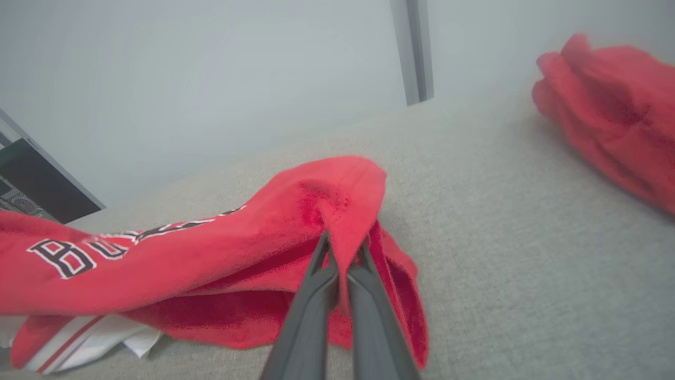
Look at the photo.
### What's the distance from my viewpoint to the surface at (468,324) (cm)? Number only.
13.1

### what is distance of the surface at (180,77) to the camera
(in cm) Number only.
57.5

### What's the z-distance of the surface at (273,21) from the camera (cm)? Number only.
51.5

